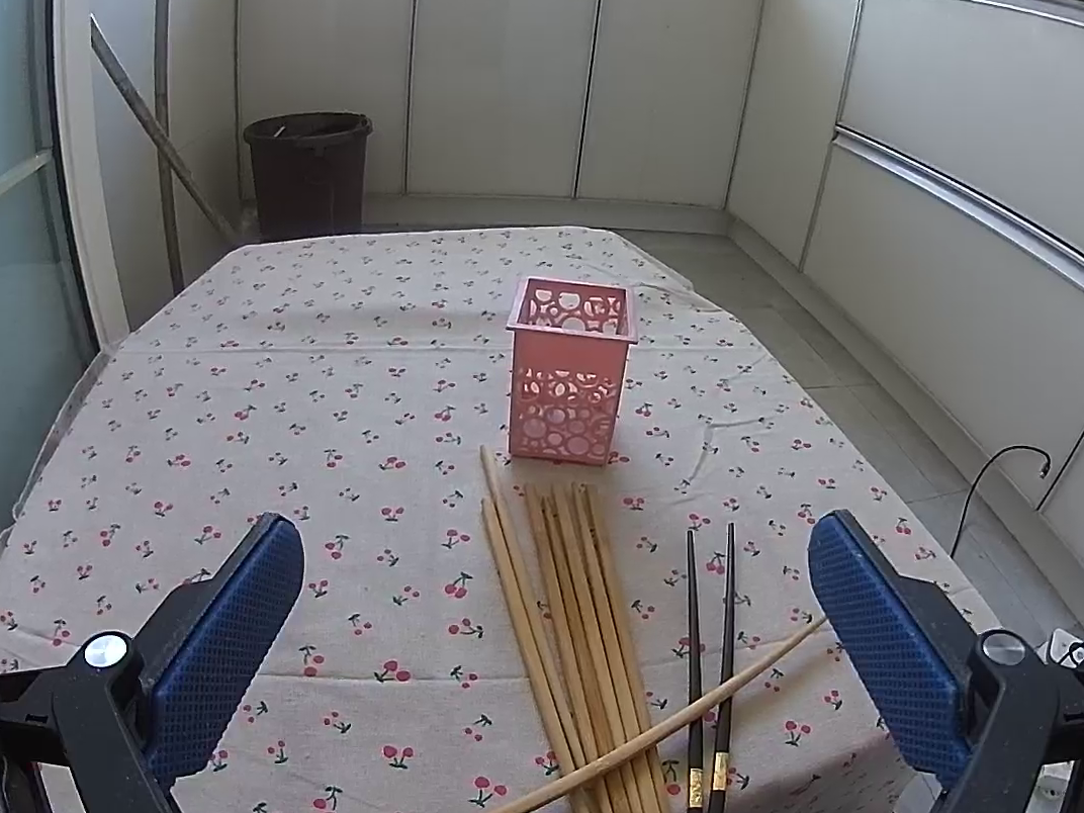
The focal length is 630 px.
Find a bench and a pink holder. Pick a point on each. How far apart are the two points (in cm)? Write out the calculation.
Bench: at (175, 395), depth: about 42.2 cm
Pink holder: at (569, 369), depth: about 37.7 cm
Difference across the image: about 30.8 cm
Depth difference = 42.2 - 37.7 = 4.5 cm
Straight-line distance = sqrt(difference across the image^2 + depth difference^2) = sqrt(30.8^2 + 4.5^2) = 31.1 cm
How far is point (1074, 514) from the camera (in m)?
0.581
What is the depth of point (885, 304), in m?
0.990
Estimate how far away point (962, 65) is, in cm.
74.0
